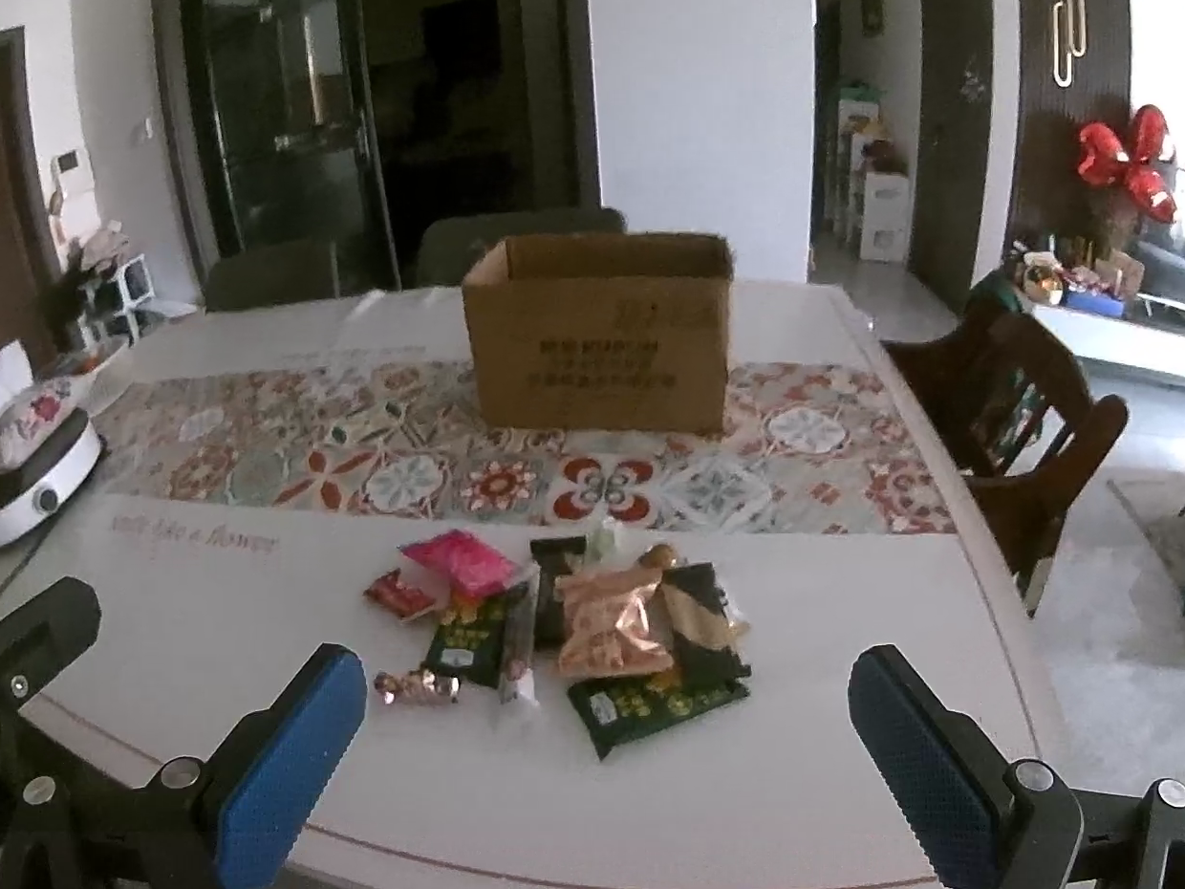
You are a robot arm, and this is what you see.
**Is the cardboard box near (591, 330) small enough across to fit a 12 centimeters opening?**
no

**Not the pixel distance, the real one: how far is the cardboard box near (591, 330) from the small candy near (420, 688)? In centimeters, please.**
31.5 centimeters

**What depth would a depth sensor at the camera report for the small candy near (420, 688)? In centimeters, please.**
31.7 centimeters

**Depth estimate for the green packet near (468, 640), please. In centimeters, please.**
34.8 centimeters

